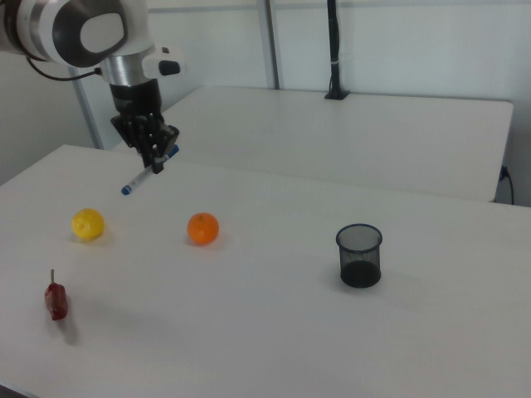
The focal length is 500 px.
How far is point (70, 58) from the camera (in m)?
0.649
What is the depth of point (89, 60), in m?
0.664
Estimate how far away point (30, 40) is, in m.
0.653
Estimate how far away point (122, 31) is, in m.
0.685
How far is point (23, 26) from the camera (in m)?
0.649
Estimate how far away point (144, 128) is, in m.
0.826
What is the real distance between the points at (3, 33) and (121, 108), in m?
0.189
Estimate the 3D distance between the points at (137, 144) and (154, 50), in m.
0.178
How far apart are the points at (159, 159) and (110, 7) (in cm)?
28.6
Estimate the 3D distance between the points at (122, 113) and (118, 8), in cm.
17.6
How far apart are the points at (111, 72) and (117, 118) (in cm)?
13.1
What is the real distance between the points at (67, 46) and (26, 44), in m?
0.070
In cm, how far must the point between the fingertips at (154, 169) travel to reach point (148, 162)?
1.9
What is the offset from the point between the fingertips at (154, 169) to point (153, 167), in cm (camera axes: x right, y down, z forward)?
0.3, -0.3, -2.1
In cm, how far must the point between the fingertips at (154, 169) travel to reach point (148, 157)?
2.4
